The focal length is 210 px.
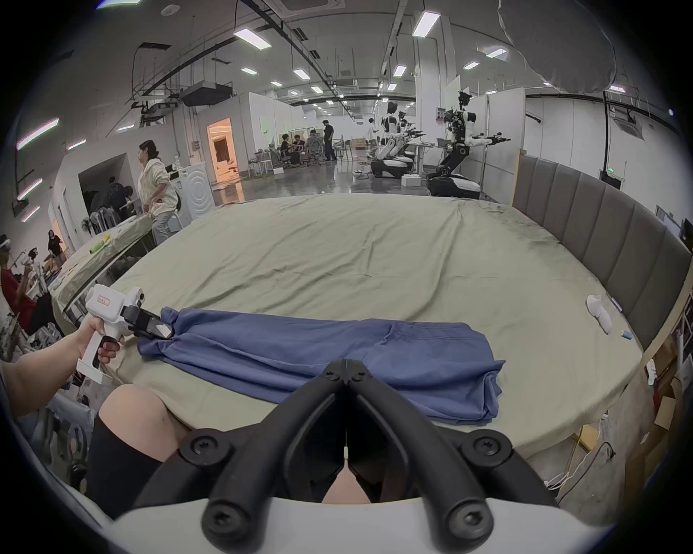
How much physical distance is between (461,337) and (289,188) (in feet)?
13.345

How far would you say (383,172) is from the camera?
372.4 cm

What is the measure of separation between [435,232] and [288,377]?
60.5 cm

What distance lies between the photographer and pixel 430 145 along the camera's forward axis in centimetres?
306.3

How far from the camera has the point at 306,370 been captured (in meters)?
0.268

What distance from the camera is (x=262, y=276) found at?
473mm

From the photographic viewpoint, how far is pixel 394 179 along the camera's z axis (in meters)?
3.701

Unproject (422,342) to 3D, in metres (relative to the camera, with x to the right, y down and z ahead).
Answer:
(0.118, 0.100, 0.295)

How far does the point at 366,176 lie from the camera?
3.911m

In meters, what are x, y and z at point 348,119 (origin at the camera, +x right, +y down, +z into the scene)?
(0.075, -5.530, 5.814)

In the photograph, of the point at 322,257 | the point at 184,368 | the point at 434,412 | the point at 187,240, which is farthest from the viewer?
the point at 187,240

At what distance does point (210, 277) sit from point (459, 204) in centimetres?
111.1

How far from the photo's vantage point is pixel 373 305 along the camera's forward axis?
38.2 cm

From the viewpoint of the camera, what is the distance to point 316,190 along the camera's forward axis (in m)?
3.299

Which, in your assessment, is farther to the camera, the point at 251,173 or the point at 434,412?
the point at 251,173

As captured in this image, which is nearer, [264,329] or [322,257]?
[264,329]

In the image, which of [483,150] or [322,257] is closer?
[322,257]

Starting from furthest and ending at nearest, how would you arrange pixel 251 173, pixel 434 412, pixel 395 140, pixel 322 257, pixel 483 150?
pixel 251 173, pixel 395 140, pixel 483 150, pixel 322 257, pixel 434 412

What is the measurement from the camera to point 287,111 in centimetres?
581.1

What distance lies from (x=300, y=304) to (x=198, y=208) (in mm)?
2869

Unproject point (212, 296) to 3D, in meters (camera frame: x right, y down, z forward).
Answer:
(-0.319, 0.045, 0.422)

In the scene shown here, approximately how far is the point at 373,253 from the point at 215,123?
851.9 centimetres

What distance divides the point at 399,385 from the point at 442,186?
101.73 inches
